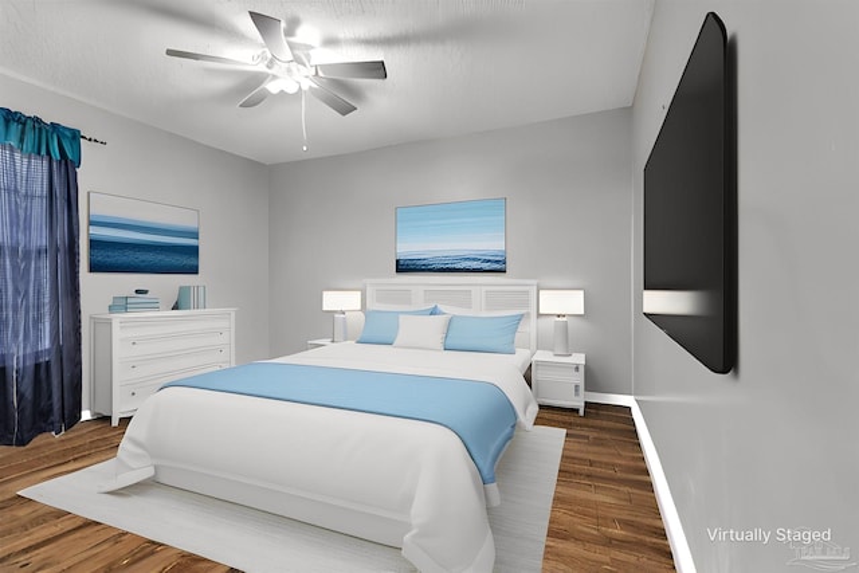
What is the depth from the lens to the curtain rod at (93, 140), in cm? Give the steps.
Opposite edges: (80, 136), (107, 144)
Actual span across the line of sight ≈ 24.3 cm
Span in pixels = sqrt((107 - 80)^2 + (144 - 136)^2) = 28 px
Focal length ≈ 420 px
Distance = focal length * actual span / span in pixels = 420 * 24.3 / 28 = 364.5 cm
